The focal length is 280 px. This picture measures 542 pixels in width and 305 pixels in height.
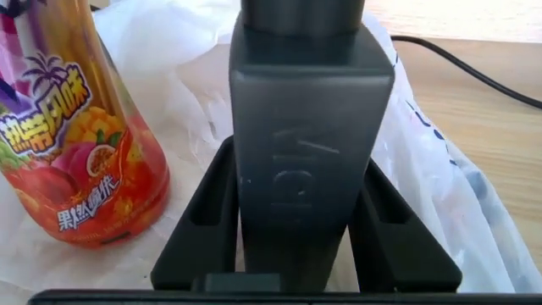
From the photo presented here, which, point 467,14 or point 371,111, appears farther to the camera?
point 467,14

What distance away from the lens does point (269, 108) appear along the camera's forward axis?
61 millimetres

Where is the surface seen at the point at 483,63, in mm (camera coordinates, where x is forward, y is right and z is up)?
(253, 196, 83)

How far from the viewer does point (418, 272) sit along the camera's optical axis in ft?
0.216

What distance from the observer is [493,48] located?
27.4 centimetres

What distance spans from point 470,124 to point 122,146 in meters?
0.211

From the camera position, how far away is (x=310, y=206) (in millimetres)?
79

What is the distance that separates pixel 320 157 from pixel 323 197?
0.048 ft

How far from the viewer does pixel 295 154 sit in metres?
0.067

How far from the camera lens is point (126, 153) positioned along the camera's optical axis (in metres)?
0.110

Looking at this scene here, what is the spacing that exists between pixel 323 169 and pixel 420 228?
0.034 meters

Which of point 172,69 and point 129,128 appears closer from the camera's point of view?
point 129,128

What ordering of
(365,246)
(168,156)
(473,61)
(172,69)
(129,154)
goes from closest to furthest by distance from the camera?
(365,246) → (129,154) → (168,156) → (172,69) → (473,61)

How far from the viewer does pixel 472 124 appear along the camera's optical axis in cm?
18.8

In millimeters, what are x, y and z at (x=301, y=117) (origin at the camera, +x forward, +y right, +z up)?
(62, 7, 8)

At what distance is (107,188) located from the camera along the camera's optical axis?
0.106 meters

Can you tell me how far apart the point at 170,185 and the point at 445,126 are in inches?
7.09

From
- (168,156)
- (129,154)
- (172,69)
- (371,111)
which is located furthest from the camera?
(172,69)

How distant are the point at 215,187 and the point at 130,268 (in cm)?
5.9

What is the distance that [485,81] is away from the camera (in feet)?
0.743

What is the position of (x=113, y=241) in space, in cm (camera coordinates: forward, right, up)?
(11.6, -6.6, -3.7)

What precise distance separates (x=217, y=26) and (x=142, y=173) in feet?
0.432

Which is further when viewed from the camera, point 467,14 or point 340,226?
point 467,14
